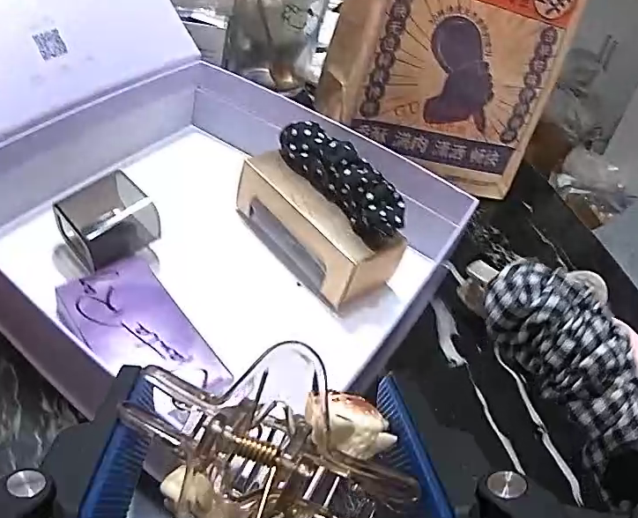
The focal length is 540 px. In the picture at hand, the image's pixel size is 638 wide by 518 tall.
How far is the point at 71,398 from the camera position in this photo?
21.8 cm

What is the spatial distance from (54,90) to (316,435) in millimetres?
270

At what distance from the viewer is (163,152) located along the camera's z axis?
367 millimetres

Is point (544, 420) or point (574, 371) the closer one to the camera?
point (574, 371)

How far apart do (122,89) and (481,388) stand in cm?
28.3

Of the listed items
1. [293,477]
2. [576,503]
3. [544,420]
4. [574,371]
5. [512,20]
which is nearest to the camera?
[293,477]

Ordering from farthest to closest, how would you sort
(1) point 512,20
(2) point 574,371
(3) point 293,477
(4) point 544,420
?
1. (1) point 512,20
2. (4) point 544,420
3. (2) point 574,371
4. (3) point 293,477

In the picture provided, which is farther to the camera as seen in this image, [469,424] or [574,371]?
[469,424]

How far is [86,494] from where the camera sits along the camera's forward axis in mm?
74

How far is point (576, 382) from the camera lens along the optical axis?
139 mm

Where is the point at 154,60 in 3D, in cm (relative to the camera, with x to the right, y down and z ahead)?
(-10.9, -13.5, 33.7)

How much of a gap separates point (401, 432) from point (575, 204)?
5.523 ft

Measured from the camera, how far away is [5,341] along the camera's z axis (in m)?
0.234

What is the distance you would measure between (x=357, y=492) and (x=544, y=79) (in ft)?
1.157

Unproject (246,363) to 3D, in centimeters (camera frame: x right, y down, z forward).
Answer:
(-3.5, 5.1, 26.1)

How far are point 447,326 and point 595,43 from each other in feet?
7.224

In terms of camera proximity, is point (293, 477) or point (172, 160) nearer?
point (293, 477)

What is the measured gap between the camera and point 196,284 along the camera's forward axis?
289 millimetres

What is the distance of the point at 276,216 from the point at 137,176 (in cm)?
10.6

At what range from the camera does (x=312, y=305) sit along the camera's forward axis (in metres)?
0.299

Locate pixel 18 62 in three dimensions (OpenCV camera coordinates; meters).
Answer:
(-0.171, -0.114, 0.263)

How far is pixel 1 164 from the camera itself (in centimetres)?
25.7

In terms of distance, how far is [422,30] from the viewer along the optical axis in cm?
32.7
